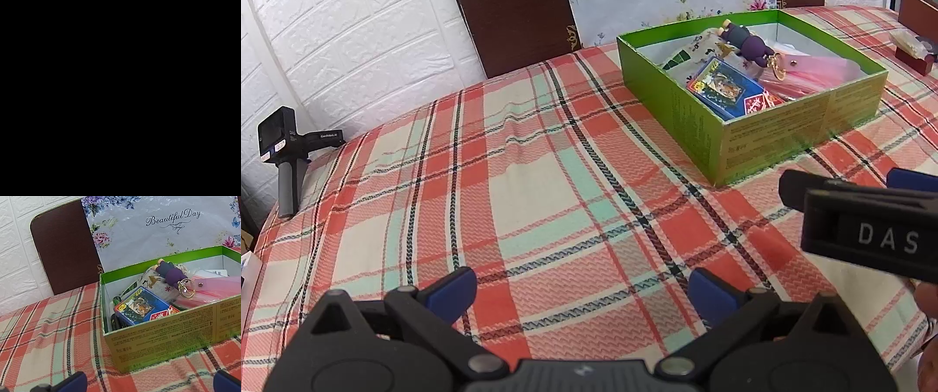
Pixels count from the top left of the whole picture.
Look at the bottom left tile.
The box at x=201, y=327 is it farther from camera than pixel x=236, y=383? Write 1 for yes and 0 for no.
1
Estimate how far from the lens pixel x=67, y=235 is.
55.3 cm
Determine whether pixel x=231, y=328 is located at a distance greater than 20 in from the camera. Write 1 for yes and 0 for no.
0
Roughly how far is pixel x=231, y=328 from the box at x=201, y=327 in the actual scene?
5.0 cm
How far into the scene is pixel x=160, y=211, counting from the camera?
54.6 cm
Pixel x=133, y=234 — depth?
56.5 cm
